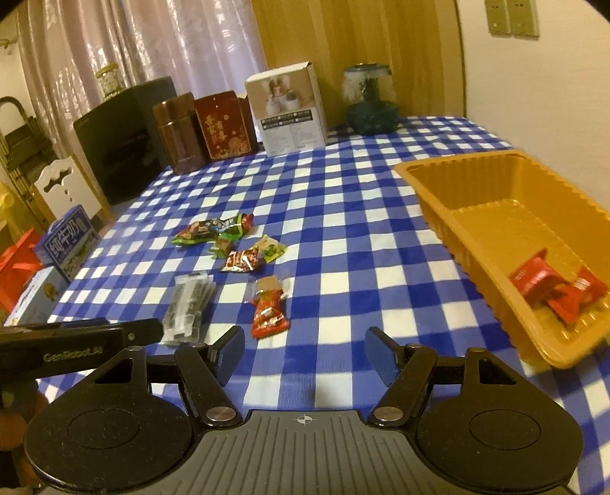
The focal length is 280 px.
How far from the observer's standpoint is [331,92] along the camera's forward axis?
1.963ft

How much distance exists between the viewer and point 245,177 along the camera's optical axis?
523 mm

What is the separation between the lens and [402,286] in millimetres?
249

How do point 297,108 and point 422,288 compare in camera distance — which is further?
point 297,108

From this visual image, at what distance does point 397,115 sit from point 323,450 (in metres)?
0.648

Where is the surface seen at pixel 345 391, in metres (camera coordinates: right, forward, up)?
(0.031, 0.187, -0.091)

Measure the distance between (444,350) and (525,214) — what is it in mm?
240

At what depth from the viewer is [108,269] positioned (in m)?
0.379

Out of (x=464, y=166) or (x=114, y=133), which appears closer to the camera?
(x=464, y=166)

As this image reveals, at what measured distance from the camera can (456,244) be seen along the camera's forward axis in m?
0.231

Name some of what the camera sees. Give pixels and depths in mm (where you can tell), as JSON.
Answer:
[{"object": "small red packet", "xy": [269, 314], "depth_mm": 243}, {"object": "long green packet", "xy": [212, 230], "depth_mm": 369}, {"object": "dark red packet", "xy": [241, 261], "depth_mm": 315}, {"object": "orange tray", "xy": [450, 213]}]

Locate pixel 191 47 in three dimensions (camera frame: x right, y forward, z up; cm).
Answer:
(-59.0, 109.5, 114.4)

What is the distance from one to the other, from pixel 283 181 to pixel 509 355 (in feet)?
1.371

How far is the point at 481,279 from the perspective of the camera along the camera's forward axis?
7.84 inches

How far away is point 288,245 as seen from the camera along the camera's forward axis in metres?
0.334

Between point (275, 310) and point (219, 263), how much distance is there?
12.6cm

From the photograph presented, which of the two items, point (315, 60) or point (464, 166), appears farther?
point (315, 60)

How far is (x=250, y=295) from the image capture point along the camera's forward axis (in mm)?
284
